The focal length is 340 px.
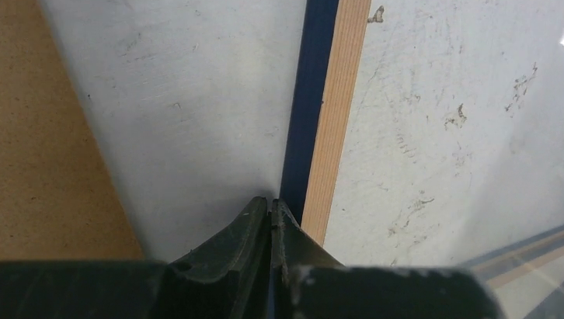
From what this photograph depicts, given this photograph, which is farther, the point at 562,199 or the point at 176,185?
the point at 562,199

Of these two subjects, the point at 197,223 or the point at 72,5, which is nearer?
the point at 72,5

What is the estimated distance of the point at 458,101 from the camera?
20.1 cm

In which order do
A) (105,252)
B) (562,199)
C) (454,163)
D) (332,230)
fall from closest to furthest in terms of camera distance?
(105,252) → (332,230) → (454,163) → (562,199)

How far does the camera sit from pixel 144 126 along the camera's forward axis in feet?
0.37

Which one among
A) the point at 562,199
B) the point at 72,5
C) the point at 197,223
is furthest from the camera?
the point at 562,199

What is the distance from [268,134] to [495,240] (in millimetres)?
274

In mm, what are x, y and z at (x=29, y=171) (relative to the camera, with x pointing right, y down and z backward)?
(-74, 3, -98)

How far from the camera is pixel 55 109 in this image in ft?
0.32

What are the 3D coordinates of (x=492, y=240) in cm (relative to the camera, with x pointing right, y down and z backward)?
(19.2, 7.3, -30.2)

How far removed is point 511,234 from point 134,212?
34.4 centimetres

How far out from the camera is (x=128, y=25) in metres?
0.10

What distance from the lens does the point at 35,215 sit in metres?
0.10

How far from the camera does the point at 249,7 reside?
118 mm

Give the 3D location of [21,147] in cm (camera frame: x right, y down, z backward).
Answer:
(-7.5, -0.4, -9.5)

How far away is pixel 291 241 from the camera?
92 millimetres

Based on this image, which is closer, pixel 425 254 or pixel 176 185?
pixel 176 185

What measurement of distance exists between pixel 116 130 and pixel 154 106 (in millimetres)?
15

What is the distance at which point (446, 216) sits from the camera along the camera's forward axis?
242mm

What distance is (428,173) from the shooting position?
210mm

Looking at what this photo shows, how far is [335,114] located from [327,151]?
0.01 meters

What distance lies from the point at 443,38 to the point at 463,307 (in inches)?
6.92

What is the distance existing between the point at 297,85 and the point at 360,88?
3.6 centimetres
